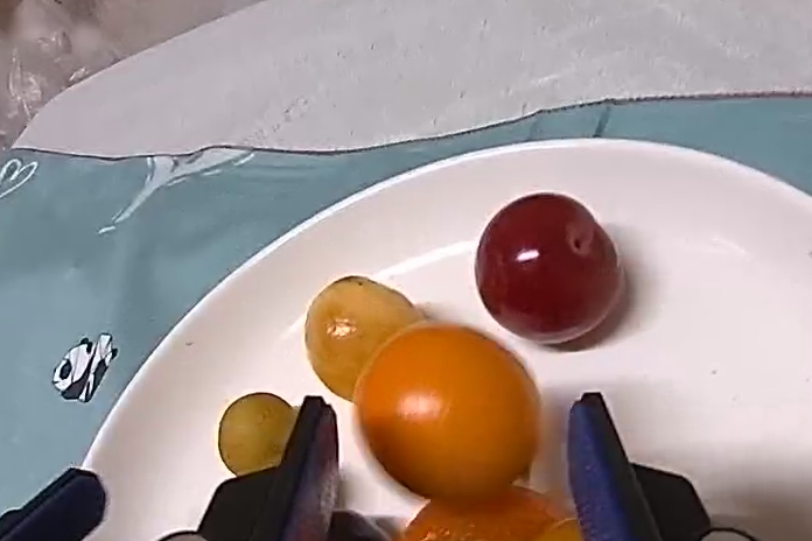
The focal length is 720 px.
Prompt: Estimate the red plum's real width, not how big it looks in the image. [m] No need to be exact. Return JSON.
Response: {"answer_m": 0.04}

Prompt: For this photo, is the orange or the red plum closer to the camera? Return JSON.
Response: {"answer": "orange"}

